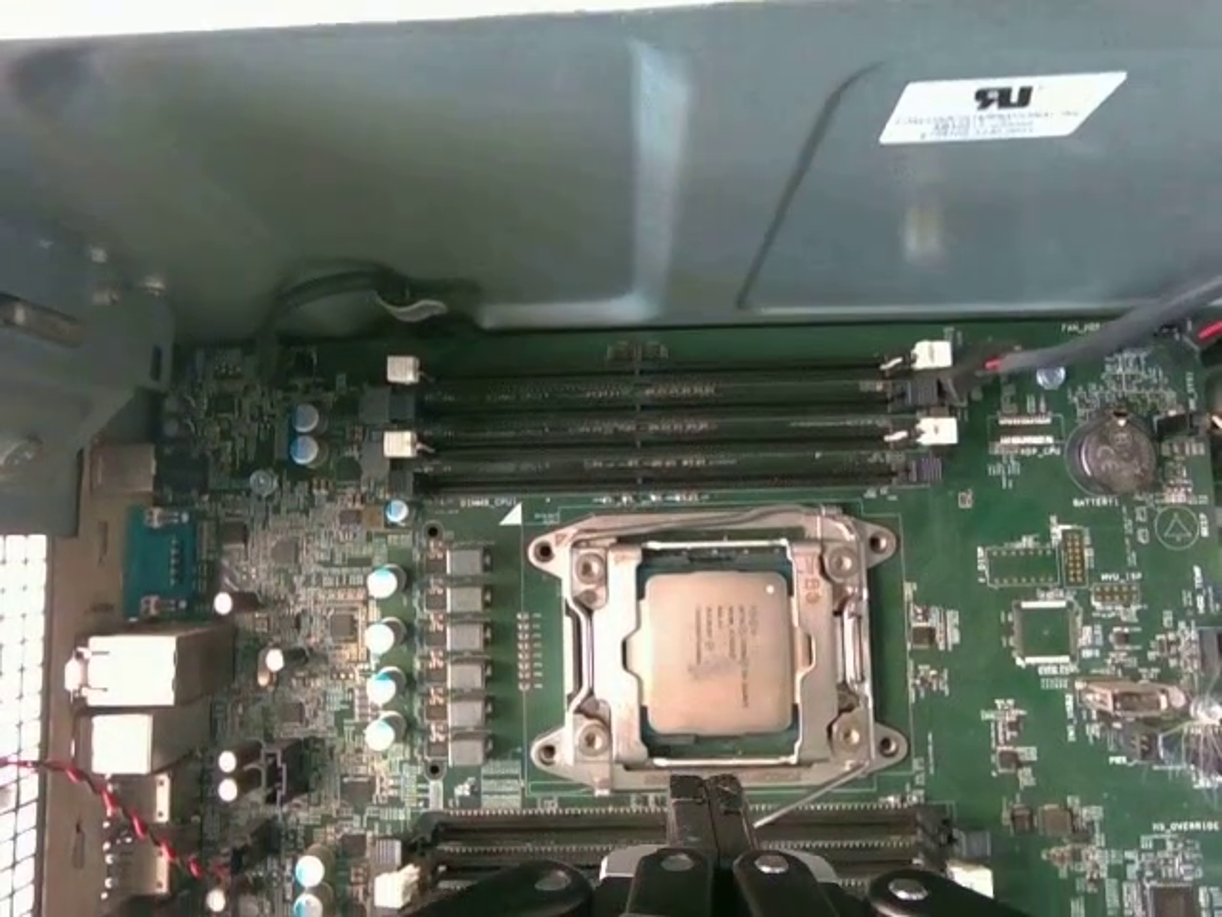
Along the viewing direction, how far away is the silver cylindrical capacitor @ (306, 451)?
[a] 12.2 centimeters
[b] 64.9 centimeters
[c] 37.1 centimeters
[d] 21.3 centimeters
d
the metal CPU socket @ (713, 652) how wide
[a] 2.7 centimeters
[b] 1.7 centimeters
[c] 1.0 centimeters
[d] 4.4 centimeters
d
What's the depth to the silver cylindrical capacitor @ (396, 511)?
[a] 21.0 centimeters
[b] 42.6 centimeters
a
